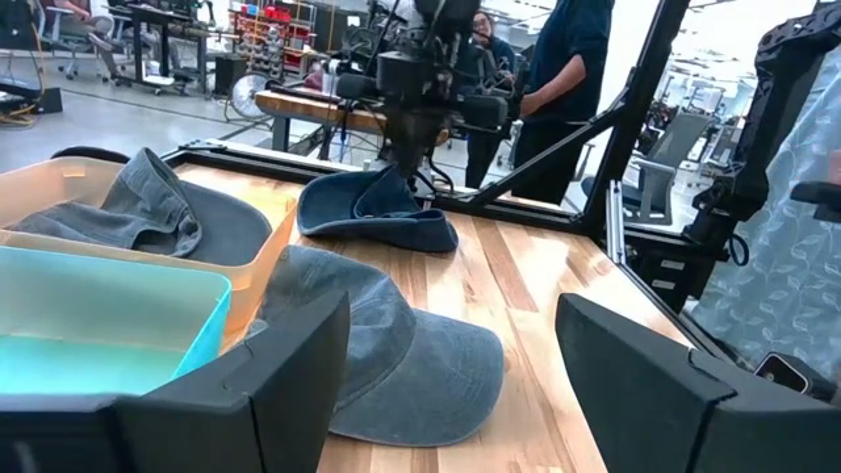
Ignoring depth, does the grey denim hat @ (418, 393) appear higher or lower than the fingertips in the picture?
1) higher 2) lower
2) lower
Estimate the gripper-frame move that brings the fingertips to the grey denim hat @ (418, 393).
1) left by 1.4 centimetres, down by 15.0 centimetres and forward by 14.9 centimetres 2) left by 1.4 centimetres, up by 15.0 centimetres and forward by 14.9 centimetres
1) left by 1.4 centimetres, down by 15.0 centimetres and forward by 14.9 centimetres
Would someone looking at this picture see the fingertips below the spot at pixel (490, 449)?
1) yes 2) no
2) no
